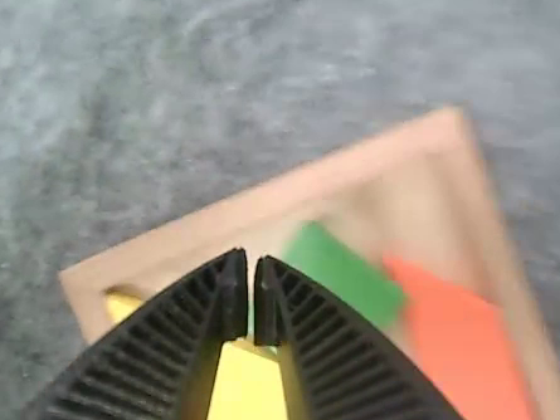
Along the camera's viewing axis, the wooden tray at (256,201) is 16.2 centimetres out.
The depth of point (248,45) is 16.1 centimetres.
In this image, the depth of point (384,289) is roughly 16.1 centimetres.
Seen from the camera, point (471,177) lies at a depth of 15.8 centimetres.
From point (248,45) to the wooden tray at (256,201) it is 4.5 centimetres.
The estimated depth of point (97,264) from the camera is 16.5 centimetres.
Point (431,239) is at a depth of 16.6 centimetres.
